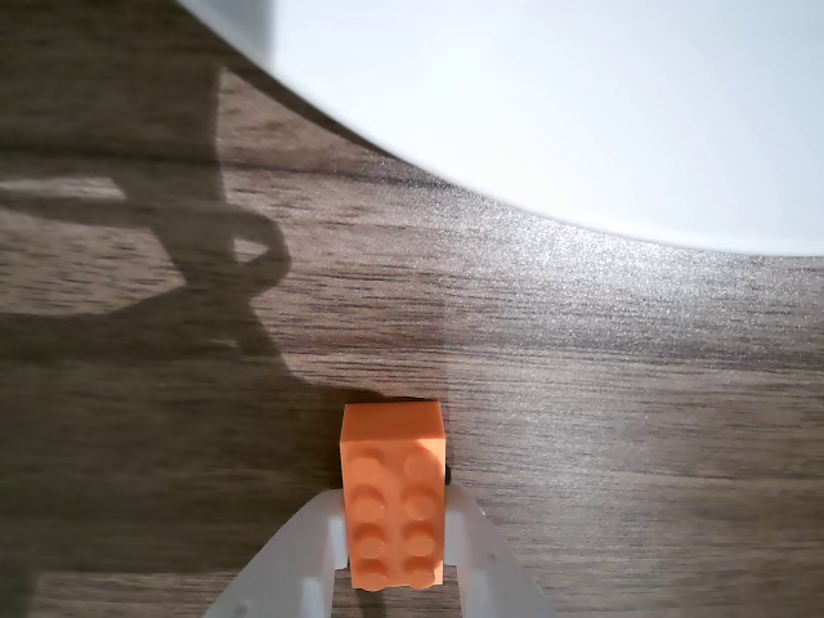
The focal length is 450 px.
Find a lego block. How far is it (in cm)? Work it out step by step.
Position in the image: (393, 443)
Edges: (391, 404), (398, 584)
Apparent span = √((398 − 391)² + (584 − 404)²) = 180 px
Actual span ≈ 3.9 cm
Depth = focal length × actual span ÷ apparent span = 450 × 3.9 ÷ 180 = 9.8 cm
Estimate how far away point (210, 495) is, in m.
0.11
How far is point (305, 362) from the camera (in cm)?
9.5
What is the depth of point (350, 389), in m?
0.10
